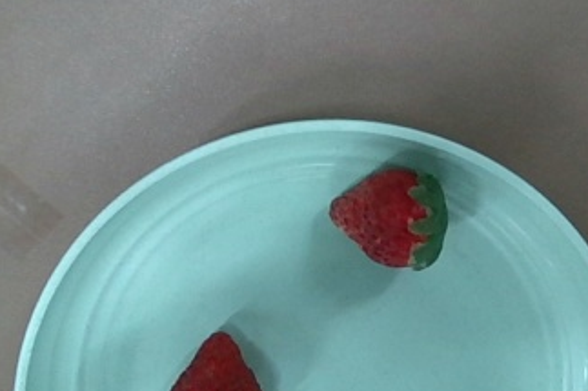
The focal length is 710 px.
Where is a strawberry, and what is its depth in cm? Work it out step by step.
Location: (395, 211)
Opposite edges: (363, 180), (440, 253)
Size in pixels = √((440 - 363)² + (253 - 180)²) = 106 px
Real size ≈ 3.2 cm
Depth = focal length · real size / size in pixels = 710 · 3.2 / 106 = 21.4 cm
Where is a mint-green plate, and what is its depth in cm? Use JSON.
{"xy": [383, 364], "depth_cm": 24.0}
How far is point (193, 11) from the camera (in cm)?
22.4
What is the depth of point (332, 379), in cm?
24.0
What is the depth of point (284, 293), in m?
0.235
